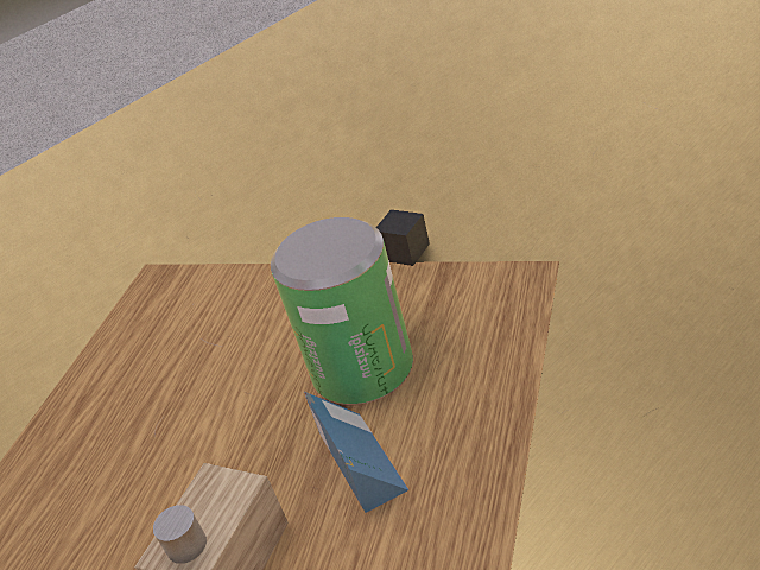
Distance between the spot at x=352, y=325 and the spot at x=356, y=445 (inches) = 2.9
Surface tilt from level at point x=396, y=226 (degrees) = 0
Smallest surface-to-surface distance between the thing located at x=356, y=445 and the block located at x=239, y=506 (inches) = 1.7
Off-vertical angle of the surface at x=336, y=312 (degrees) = 0
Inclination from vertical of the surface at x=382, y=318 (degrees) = 0
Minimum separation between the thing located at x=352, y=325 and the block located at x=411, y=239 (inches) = 3.2
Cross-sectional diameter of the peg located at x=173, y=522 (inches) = 0.9
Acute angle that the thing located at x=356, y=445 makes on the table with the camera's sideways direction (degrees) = 65
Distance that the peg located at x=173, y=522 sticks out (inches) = 0.8
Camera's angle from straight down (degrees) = 53
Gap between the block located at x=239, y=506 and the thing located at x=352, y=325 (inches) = 3.7
